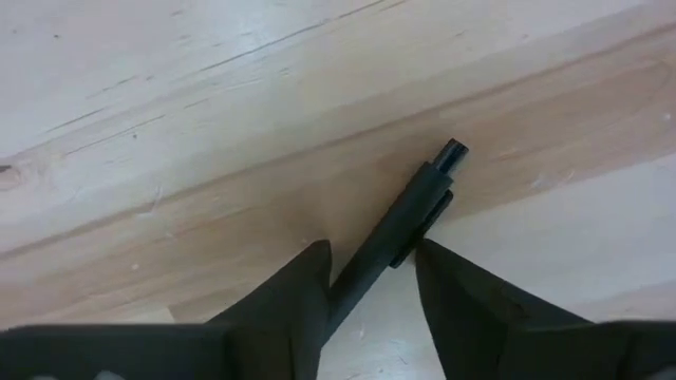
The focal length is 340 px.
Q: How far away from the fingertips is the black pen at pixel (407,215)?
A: 0.7 in
